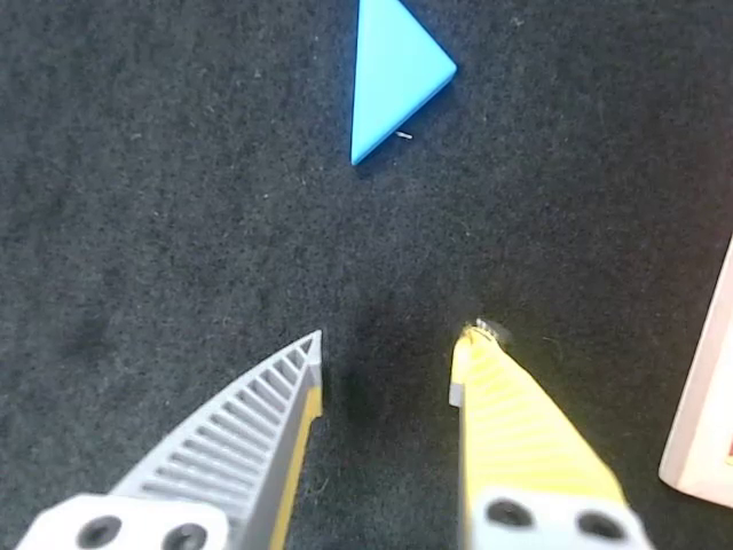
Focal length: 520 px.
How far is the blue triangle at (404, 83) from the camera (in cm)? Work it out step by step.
Real size: about 2.3 cm
Edges: (354, 81), (445, 86)
Size in the image = sqrt((445 - 354)^2 + (86 - 81)^2) = 91 px
Depth = focal length * real size / size in the image = 520 * 2.3 / 91 = 13.1 cm
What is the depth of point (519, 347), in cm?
13.8
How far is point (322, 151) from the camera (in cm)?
13.8
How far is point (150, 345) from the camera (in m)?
0.141
